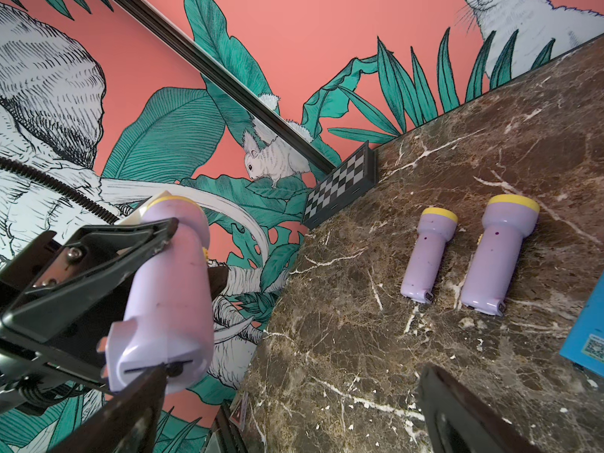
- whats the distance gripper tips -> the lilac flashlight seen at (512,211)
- Distance is 301 millimeters.
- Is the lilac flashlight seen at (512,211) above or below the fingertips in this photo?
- In the photo, the lilac flashlight seen at (512,211) is above the fingertips.
